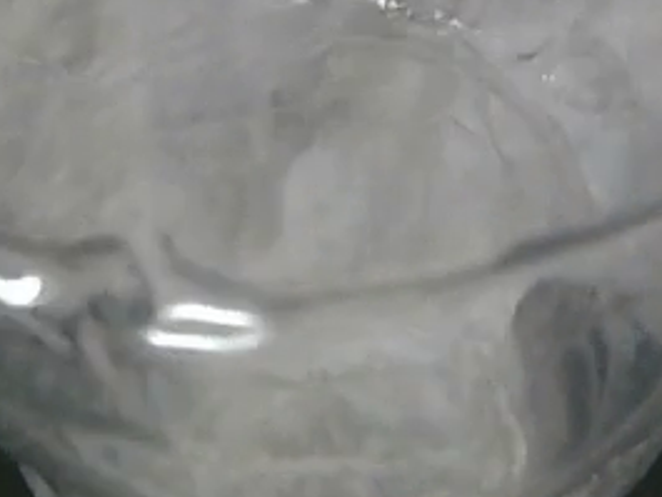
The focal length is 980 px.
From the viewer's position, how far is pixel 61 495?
0.368 feet

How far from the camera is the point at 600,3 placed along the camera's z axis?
0.26 metres

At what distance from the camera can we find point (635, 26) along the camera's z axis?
0.838 ft

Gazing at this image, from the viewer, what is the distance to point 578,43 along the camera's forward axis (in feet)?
0.86

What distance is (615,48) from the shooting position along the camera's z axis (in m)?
0.26

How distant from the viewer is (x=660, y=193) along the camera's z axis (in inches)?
10.01
